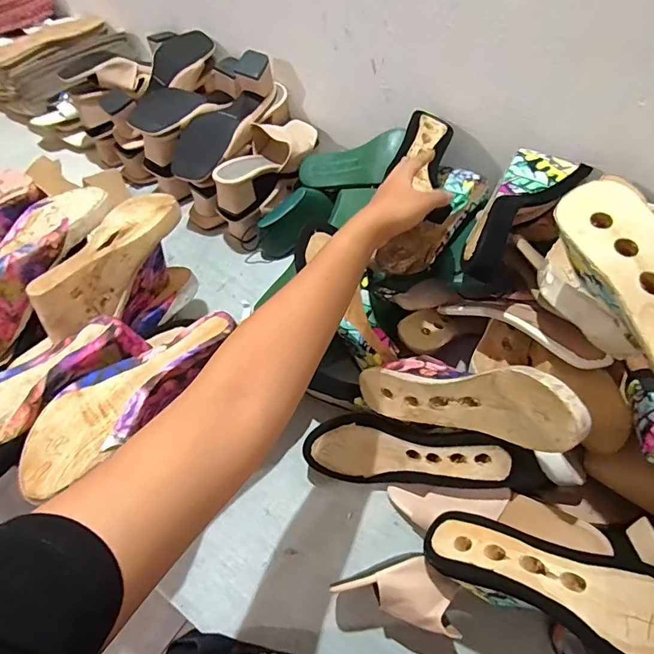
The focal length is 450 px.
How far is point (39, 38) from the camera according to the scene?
3.094ft

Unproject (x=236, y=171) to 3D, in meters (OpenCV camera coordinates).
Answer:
(-0.145, -0.250, 0.726)

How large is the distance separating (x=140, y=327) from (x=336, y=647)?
44.0cm

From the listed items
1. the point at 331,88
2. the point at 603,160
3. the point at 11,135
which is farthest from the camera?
the point at 11,135

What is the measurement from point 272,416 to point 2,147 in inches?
42.74

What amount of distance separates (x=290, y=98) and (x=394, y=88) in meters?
0.24

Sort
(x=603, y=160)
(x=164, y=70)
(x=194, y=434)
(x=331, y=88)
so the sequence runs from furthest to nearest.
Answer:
(x=164, y=70) > (x=331, y=88) > (x=603, y=160) > (x=194, y=434)

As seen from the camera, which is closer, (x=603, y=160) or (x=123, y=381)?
(x=123, y=381)

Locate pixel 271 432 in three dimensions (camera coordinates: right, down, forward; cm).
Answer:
(-3.9, 7.5, 31.8)

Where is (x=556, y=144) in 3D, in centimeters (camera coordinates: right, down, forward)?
(30.1, -23.9, 59.2)

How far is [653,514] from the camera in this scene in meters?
0.44

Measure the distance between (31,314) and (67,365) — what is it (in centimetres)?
14.7

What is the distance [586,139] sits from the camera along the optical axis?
56.9cm

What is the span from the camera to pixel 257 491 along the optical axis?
575 millimetres

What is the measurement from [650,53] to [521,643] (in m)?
0.65

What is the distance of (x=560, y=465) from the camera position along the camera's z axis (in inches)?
19.17

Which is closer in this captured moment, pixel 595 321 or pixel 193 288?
pixel 595 321

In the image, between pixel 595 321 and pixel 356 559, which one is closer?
pixel 595 321

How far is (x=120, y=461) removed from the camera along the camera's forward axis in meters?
0.24

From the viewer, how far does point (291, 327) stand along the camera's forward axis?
0.35 metres

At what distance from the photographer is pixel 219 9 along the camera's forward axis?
2.706 ft

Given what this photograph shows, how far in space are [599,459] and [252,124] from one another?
692 millimetres

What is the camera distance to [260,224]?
2.429ft
